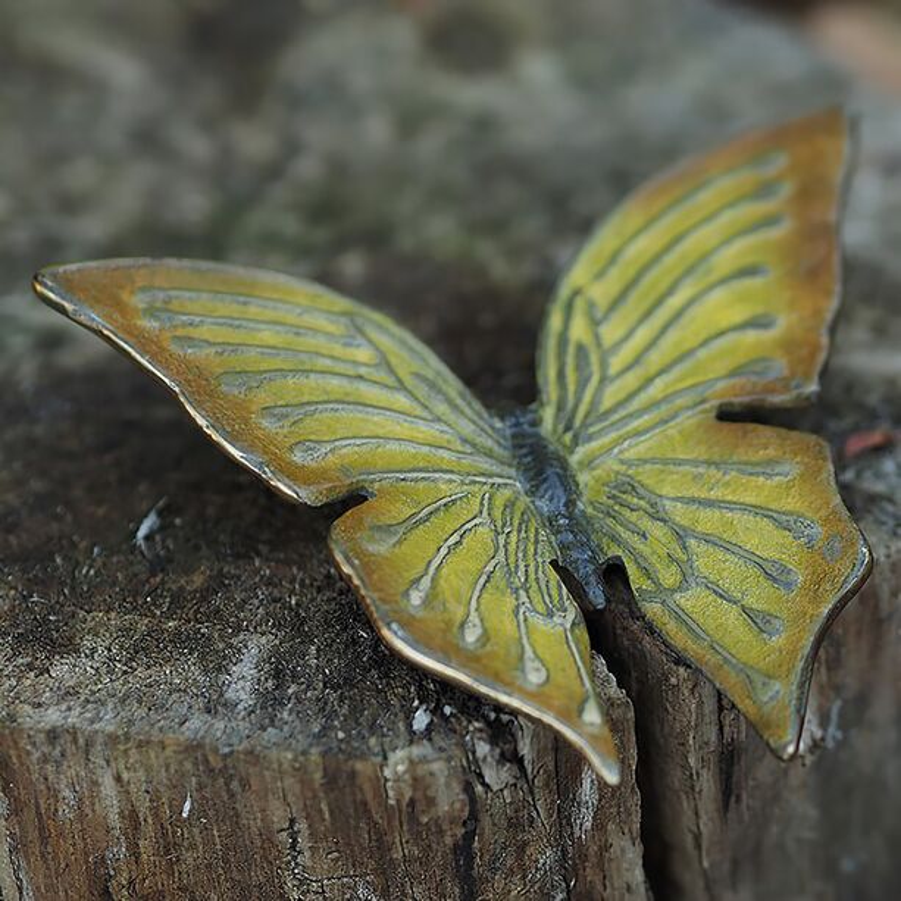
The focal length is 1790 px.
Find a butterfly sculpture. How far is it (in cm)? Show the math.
Position in the image: (559, 459)
Opposite edges: (36, 288), (829, 465)
Span in the image = sqrt((829 - 36)**2 + (465 - 288)**2) = 813 px
Real span ~ 8.8 cm
Depth = focal length * real span / span in the image = 1790 * 8.8 / 813 = 19.4 cm
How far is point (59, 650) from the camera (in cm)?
18.6
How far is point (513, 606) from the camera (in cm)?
17.7
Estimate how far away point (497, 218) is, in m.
0.263
